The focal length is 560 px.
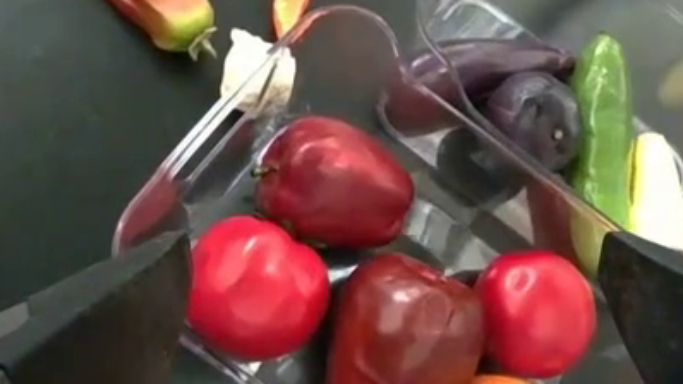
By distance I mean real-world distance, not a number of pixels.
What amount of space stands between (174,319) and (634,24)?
410 millimetres

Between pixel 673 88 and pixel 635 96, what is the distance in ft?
0.09

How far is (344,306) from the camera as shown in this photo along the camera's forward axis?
0.27m

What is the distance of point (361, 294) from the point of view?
0.26 metres

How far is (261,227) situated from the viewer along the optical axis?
26.6cm

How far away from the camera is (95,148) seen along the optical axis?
1.035 ft

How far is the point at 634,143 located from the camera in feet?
1.31

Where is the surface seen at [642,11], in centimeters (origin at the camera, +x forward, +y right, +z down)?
(38.2, 21.4, -12.8)

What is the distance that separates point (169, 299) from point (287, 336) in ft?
0.56

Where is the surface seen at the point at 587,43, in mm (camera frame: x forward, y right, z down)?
(424, 193, -116)

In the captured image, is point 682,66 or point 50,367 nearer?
point 50,367

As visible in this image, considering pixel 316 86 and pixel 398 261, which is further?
pixel 316 86

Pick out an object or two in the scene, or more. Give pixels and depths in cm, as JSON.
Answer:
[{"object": "eggplant", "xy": [529, 117], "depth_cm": 32.6}, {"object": "cucumber", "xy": [601, 124], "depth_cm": 35.7}]

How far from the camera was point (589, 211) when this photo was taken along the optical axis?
289 millimetres

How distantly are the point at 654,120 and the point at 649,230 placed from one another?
0.393 feet

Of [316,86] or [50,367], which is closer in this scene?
[50,367]

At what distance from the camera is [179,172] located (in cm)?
23.0

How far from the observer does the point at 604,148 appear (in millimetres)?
357
